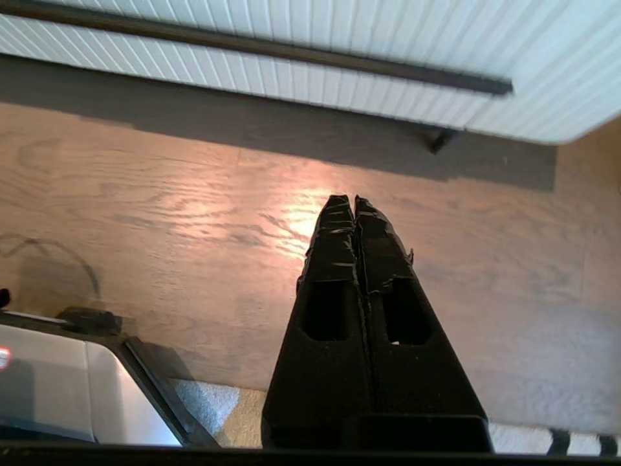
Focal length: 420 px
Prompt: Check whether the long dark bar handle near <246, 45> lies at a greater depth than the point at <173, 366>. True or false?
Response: False.

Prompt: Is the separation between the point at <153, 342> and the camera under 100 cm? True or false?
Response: True.

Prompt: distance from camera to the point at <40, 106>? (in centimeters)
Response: Approximately 73.0 cm.

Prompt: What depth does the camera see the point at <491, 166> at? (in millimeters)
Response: Roughly 723 mm.

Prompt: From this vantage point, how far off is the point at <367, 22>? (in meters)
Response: Roughly 0.412 m from the viewpoint.

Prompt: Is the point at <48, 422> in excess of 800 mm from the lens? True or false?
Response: False.

